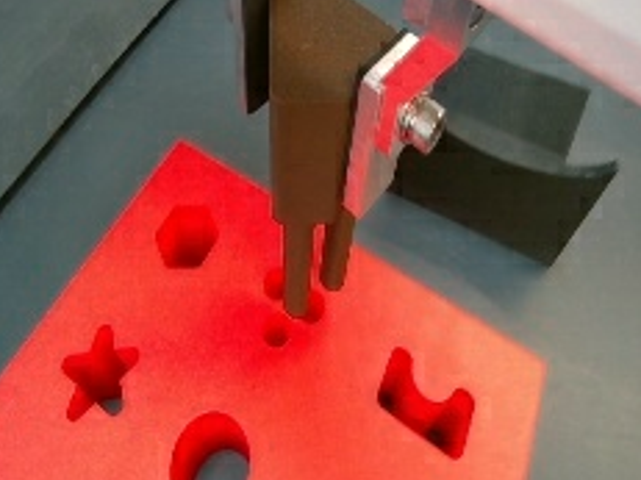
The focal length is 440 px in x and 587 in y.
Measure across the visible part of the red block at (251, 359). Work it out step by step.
Actual size ≈ 25.8 cm
Opposite edges: (15, 359), (536, 359)
Size in pixels = 536 - 15 = 521 px
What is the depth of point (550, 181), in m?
0.25
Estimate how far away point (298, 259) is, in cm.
16.4
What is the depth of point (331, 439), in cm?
19.6
